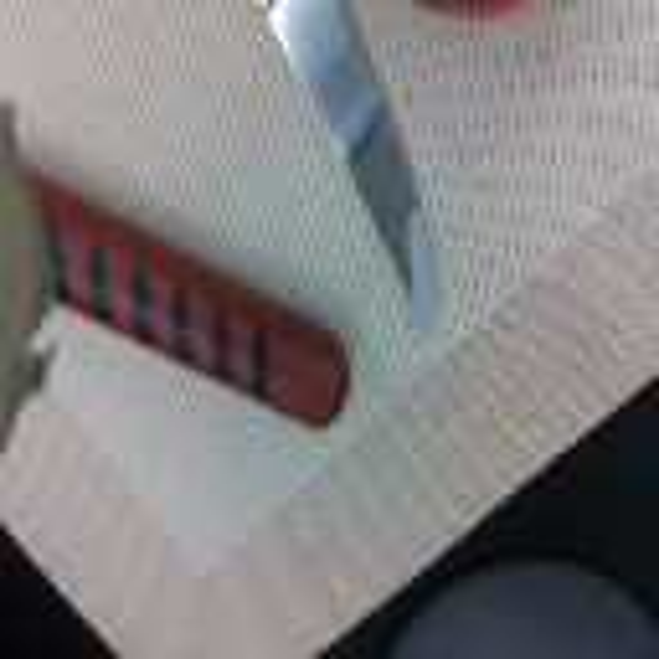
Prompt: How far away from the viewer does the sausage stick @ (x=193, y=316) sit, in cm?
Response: 15.2 cm or so.

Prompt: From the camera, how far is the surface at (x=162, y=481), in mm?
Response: It's about 190 mm away.

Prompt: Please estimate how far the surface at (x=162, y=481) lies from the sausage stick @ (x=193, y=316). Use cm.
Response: 5.5 cm

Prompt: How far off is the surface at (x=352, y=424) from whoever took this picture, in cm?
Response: Estimated at 18.2 cm.

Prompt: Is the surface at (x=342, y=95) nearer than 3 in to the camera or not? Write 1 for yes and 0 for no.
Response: 0

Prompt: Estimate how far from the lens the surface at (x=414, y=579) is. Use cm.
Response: 20.0 cm or so.

